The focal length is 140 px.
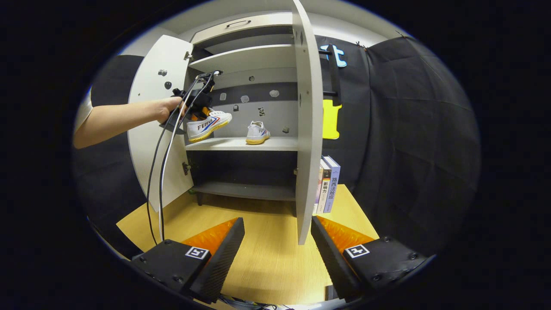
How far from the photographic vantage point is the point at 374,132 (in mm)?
802

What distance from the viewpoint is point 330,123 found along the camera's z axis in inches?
32.58

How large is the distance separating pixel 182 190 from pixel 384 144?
1.20 meters

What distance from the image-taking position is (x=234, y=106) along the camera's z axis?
70.8 centimetres

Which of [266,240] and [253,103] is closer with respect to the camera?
[266,240]

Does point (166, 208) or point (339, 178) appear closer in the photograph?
point (166, 208)

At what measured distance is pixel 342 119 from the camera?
828mm

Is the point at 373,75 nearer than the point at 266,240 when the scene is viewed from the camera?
No

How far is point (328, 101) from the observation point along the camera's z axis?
0.78 meters

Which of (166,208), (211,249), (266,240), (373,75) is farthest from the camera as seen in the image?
(373,75)

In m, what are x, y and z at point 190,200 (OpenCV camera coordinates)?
(-0.490, 0.273, 0.640)

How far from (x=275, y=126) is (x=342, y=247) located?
0.71 m

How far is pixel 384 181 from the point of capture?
0.71 meters

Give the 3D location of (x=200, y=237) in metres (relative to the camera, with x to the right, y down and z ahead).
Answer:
(-0.067, 0.079, 0.087)

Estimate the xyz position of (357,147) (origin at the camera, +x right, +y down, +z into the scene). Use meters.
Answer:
(0.619, -0.095, 0.899)

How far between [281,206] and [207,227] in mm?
369

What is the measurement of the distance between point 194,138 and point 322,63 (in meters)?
0.97

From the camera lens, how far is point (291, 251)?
36.0 cm

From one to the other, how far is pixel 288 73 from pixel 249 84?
0.746 ft

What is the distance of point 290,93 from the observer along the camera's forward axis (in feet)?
2.15

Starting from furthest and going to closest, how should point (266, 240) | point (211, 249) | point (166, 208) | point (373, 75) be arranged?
1. point (373, 75)
2. point (166, 208)
3. point (266, 240)
4. point (211, 249)

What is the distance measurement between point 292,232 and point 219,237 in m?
0.45

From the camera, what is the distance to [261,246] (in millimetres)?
387
